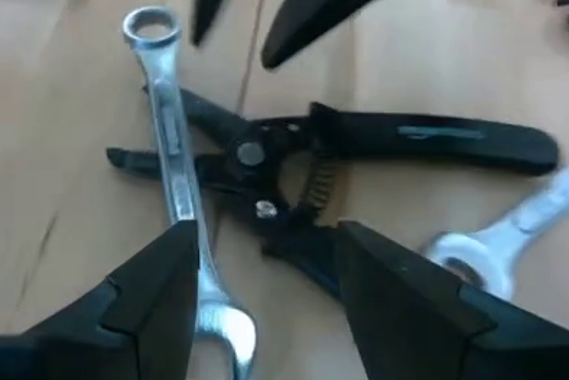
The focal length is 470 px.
(1) If the frame stays fixed, which way must the picture move to put the wrench at (480, 253) in the centre, right or left?
Options: right | left
Solution: left
(2) Cutting the photo along a vertical line between the pliers at (342, 136) and the wrench at (480, 253), which half, right or left, would the pliers at (342, 136) end up in?
Options: left | right
Solution: left
